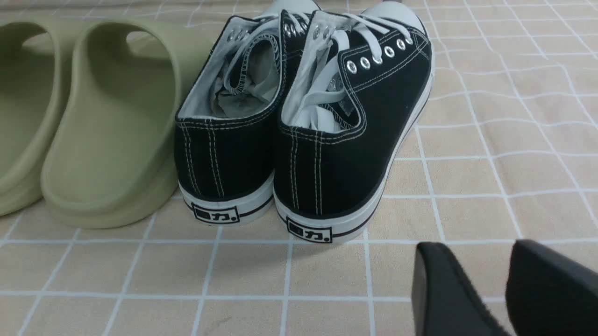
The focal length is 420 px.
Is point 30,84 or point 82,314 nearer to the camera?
point 82,314

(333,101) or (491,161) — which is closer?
(333,101)

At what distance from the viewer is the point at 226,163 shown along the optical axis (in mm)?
247

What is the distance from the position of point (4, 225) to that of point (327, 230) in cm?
23.6

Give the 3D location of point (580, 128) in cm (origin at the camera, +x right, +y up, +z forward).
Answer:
(22.3, 3.9, 34.7)

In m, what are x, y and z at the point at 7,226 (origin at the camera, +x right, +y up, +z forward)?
(-0.216, -0.036, 0.306)

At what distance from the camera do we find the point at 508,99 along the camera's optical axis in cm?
38.4

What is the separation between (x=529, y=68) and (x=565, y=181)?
16.0 centimetres

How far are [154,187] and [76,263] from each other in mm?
69

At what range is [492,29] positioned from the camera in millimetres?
482

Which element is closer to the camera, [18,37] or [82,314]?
[82,314]

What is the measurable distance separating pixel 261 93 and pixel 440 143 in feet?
0.524

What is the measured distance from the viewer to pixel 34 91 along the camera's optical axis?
15.04 inches

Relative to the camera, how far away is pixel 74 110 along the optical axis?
32.5 centimetres

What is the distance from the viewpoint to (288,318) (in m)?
0.245

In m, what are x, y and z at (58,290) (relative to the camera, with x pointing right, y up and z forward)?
(-0.156, -0.072, 0.266)

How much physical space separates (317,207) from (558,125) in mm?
237

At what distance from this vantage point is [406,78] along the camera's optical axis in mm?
245

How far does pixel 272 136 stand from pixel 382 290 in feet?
0.370

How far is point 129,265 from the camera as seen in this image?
0.908 feet

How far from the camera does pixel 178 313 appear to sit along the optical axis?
250 mm
